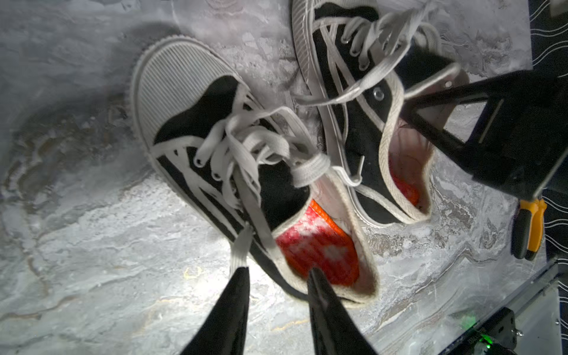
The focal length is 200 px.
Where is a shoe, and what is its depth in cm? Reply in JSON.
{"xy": [253, 175], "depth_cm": 11.6}
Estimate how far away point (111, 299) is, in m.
0.157
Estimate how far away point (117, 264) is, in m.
0.157
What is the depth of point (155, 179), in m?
0.164
